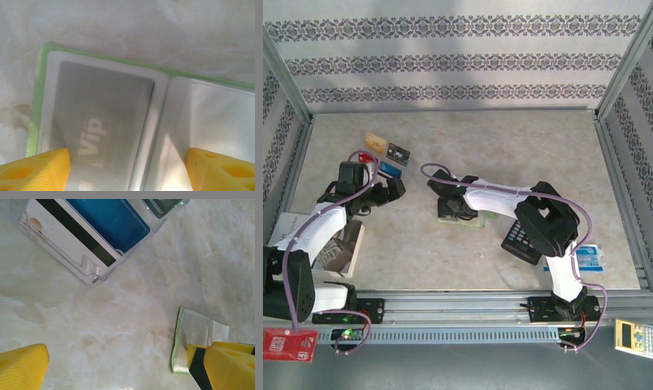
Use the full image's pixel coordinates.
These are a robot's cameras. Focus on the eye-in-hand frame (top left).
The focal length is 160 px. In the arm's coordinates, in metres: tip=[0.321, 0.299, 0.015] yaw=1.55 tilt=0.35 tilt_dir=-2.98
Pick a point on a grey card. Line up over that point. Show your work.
Grey card: at (104, 115)
Spot straight below the gripper: (128, 156)
Error right in the image ≈ -0.015 m
Error up in the image ≈ 0.025 m
Image right, in the arm's axes = (cos(yaw), sin(yaw)) = (cos(1.55), sin(1.55)) = (0.021, 1.000)
Image up, in the arm's axes = (-sin(yaw), cos(yaw)) = (-1.000, 0.021)
Move = error right × image right + error up × image up = -0.015 × (0.021, 1.000) + 0.025 × (-1.000, 0.021) = (-0.025, -0.014) m
New position = tip + move = (0.321, 0.299) + (-0.025, -0.014) = (0.296, 0.285) m
Distance to move = √((-0.025)² + (-0.014)²) = 0.029 m
Lined up before the move (within 0.02 m)? 0.029 ≥ 0.02, so no
